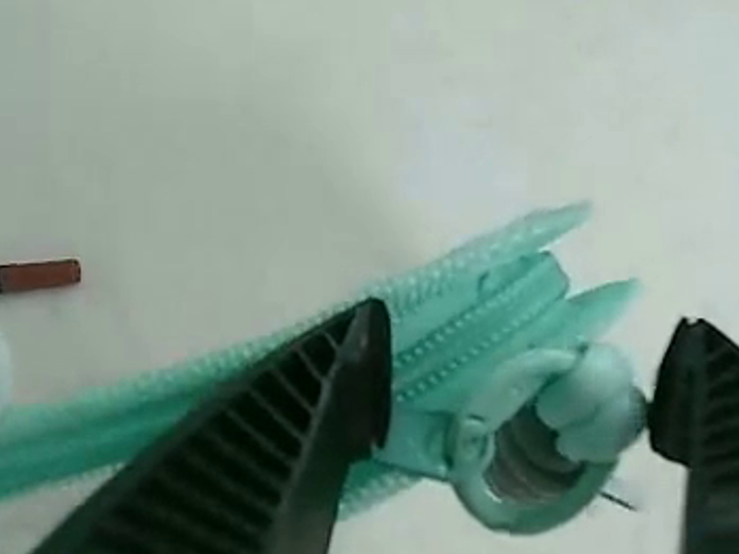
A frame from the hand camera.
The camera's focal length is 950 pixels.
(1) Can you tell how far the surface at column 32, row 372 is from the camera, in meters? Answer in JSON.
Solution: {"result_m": 0.328}
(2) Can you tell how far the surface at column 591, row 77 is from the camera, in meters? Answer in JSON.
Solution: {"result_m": 0.328}
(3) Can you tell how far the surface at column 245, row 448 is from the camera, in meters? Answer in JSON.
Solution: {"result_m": 0.109}
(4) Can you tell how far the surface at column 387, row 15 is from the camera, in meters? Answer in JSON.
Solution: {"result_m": 0.336}
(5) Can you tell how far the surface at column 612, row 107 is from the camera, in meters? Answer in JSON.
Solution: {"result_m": 0.327}
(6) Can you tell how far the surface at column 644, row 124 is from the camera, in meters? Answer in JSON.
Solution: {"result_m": 0.325}
